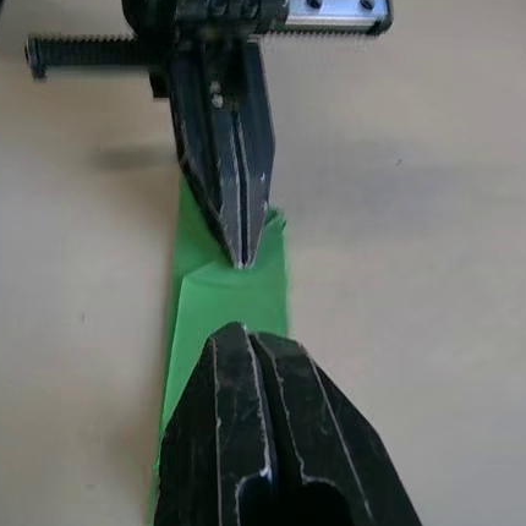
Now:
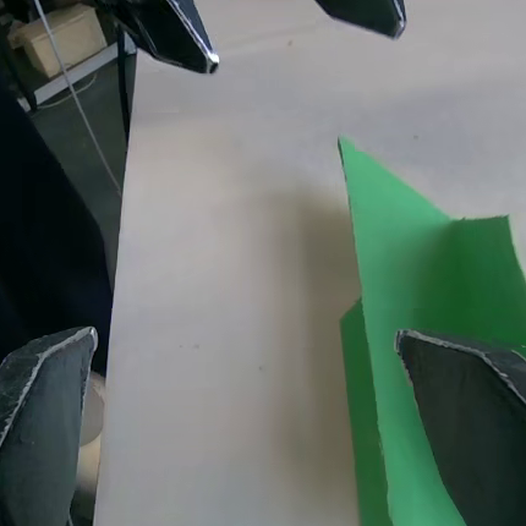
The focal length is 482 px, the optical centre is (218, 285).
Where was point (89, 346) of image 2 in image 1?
on the gripper
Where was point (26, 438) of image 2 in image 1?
on the gripper
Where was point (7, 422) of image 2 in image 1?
on the gripper
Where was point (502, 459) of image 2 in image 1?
on the gripper
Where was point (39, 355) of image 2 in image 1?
on the gripper
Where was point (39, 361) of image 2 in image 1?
on the gripper
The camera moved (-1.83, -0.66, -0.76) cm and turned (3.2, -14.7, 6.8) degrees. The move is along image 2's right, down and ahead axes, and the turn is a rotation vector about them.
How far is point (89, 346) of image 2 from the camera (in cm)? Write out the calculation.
Same point in image 1: it moves with the camera, so can't triangulate
Estimated depth ~ 10.4 cm
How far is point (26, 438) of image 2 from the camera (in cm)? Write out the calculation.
Same point in image 1: it moves with the camera, so can't triangulate
Estimated depth ~ 6.7 cm
